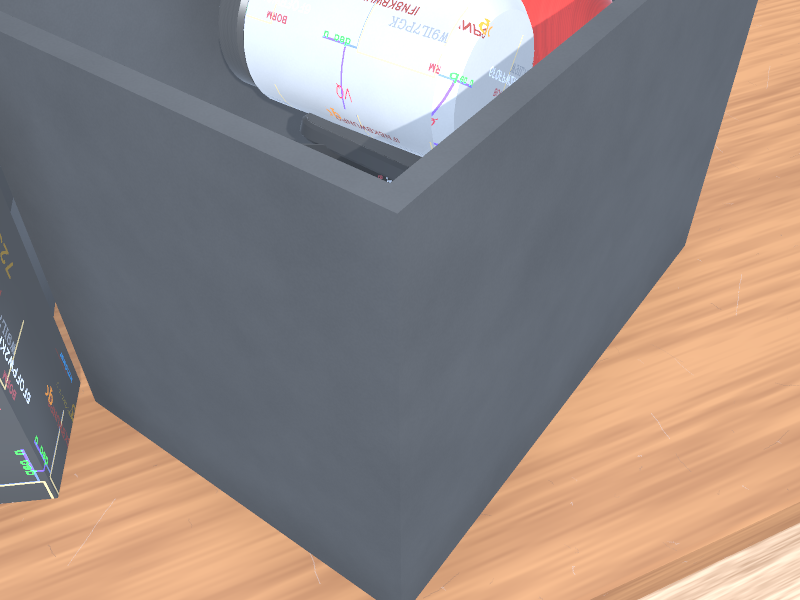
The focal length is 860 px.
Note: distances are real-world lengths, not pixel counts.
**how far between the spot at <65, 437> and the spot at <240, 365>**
It comes to 0.159 m.

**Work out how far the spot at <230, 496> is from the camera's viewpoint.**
Maybe 0.410 m.

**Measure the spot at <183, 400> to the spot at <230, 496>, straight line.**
0.063 m

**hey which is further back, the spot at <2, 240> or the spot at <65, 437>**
It's the spot at <65, 437>.

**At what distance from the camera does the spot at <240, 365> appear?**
About 0.319 m from the camera.

